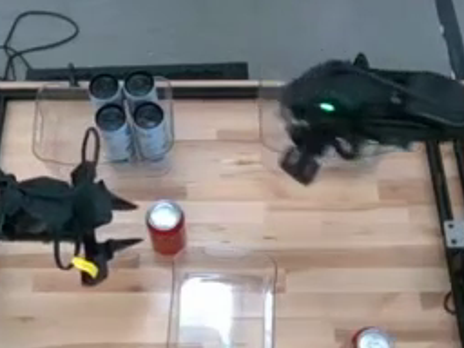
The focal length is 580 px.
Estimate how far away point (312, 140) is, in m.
0.793
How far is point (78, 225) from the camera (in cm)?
78.6
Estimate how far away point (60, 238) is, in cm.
81.4
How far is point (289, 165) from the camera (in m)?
0.771
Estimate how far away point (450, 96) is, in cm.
64.8
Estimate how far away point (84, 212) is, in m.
0.784
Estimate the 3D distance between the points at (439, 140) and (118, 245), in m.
0.462
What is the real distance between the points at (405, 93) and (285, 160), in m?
0.182
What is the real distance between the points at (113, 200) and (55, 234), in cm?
10.9
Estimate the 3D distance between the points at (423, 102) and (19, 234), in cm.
53.6
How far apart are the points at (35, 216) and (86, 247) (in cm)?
13.6
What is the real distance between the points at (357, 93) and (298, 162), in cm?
14.5
